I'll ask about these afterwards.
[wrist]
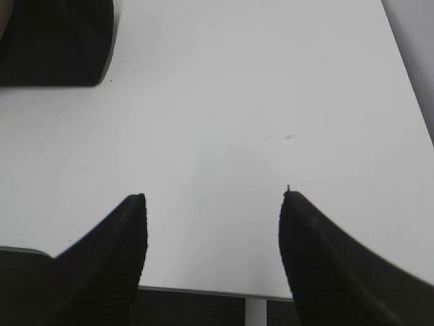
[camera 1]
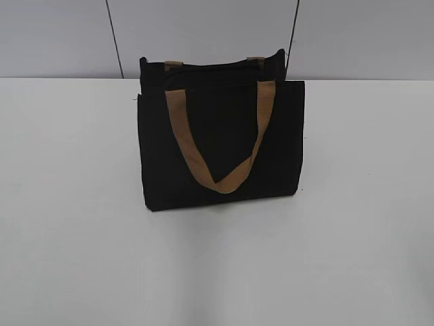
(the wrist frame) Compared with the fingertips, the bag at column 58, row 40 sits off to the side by 6.5 in to the left.
